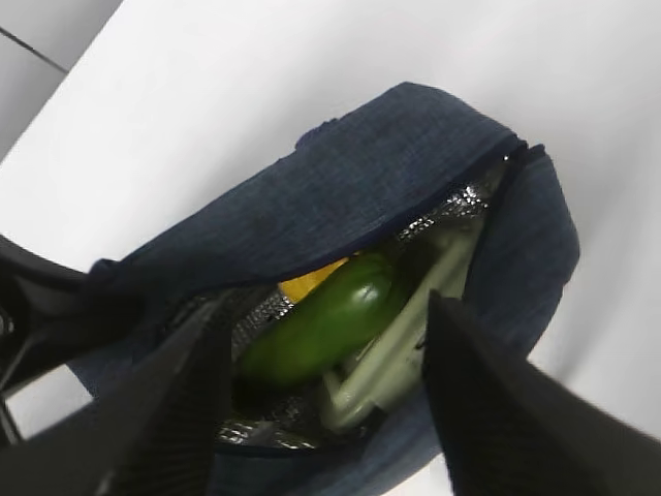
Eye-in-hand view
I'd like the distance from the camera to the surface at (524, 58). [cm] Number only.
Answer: 38.2
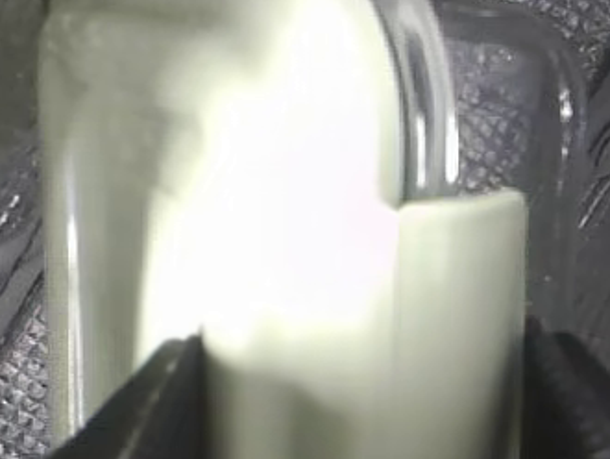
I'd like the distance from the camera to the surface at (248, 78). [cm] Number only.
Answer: 10.3
